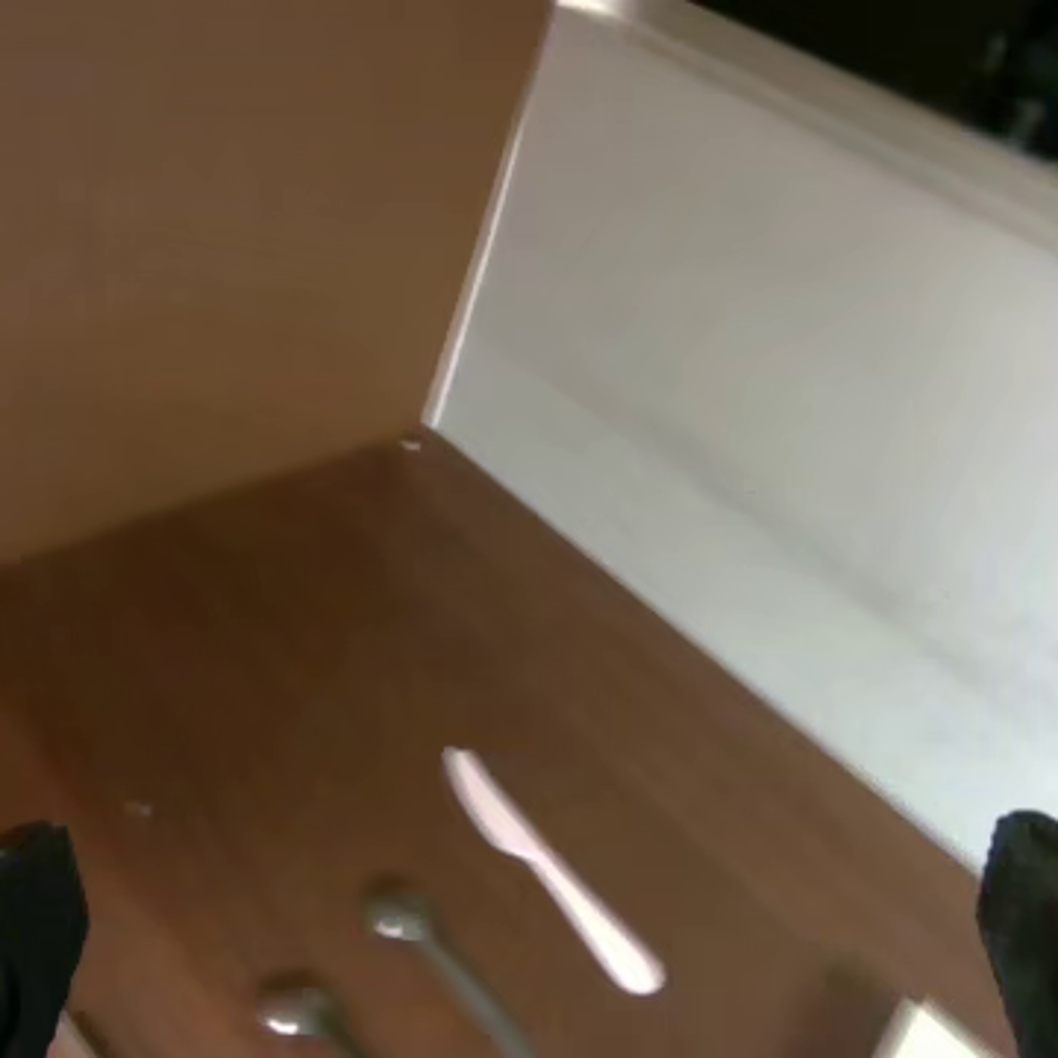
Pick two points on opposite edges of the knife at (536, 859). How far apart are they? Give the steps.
True size ≈ 17.6 cm
Edge pixels: (444, 755), (654, 993)
Size in the image = √((654 - 444)² + (993 - 755)²) = 317 px
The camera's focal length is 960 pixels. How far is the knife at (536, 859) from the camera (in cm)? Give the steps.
Distance = focal length × true size / size in the image = 960 × 17.6 / 317 = 53.3 cm
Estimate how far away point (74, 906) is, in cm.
9.5
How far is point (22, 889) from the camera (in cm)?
8.4
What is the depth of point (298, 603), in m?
0.639
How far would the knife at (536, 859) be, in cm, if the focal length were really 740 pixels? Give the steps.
Distance = focal length × true size / size in the image = 740 × 17.6 / 317 = 41.1 cm
